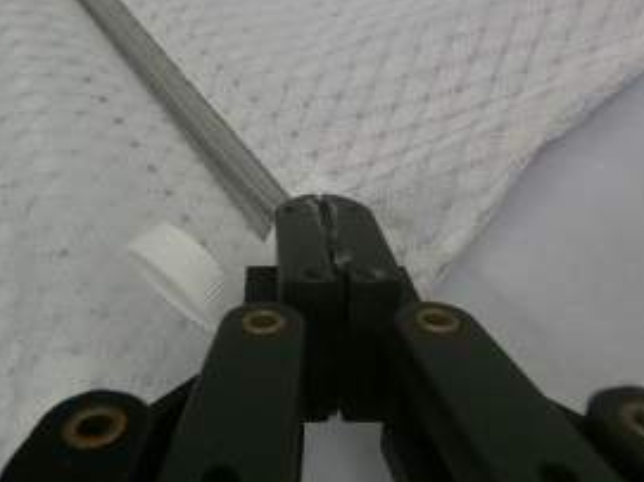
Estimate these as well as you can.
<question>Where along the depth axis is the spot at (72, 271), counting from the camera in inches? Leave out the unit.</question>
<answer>3.8</answer>
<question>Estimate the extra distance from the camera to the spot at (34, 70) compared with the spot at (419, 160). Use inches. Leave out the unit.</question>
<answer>1.0</answer>
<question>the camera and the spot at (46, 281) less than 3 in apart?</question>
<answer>No</answer>
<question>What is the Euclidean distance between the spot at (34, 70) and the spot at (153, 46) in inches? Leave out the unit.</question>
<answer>1.2</answer>
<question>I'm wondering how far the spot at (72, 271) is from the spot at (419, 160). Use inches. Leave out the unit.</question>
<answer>2.8</answer>
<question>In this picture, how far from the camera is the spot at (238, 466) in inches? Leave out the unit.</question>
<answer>1.9</answer>
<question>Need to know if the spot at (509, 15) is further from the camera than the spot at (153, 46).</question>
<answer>No</answer>
